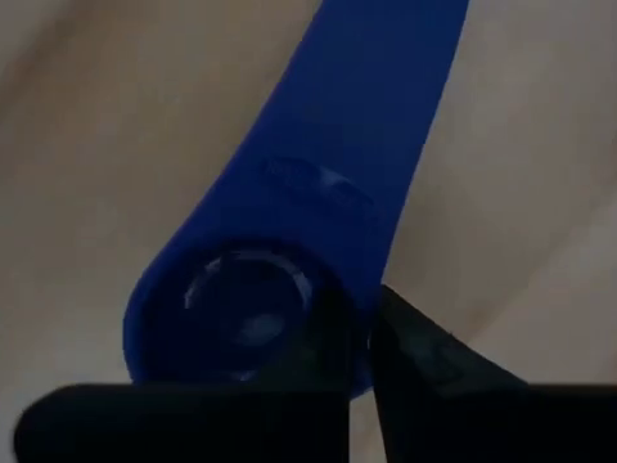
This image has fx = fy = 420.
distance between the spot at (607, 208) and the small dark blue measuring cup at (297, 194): 9.2 centimetres
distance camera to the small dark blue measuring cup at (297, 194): 9.1 centimetres
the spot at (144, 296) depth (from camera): 9.3 centimetres
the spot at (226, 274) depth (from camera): 9.9 centimetres
